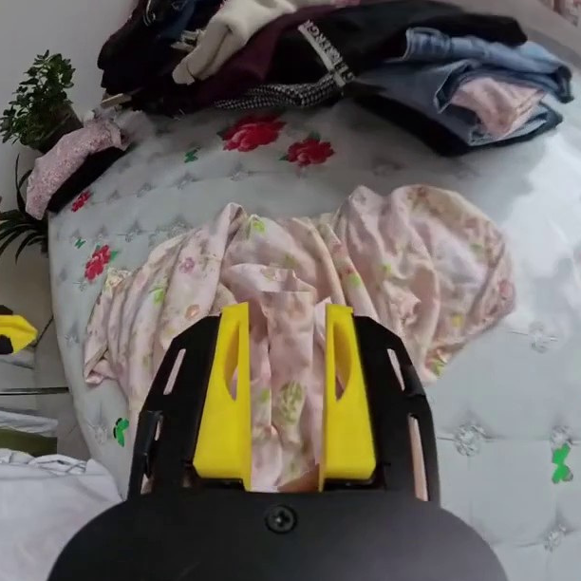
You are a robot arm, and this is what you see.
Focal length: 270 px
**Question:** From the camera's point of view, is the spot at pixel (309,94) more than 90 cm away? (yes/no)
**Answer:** No

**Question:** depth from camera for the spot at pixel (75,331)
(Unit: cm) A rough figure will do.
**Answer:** 39 cm

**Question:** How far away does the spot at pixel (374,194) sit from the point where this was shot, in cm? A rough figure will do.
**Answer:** 34 cm

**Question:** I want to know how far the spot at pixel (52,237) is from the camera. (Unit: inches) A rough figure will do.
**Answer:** 23 in

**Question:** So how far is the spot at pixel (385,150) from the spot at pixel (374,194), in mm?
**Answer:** 116 mm

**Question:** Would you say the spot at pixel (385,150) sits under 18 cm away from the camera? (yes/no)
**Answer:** No

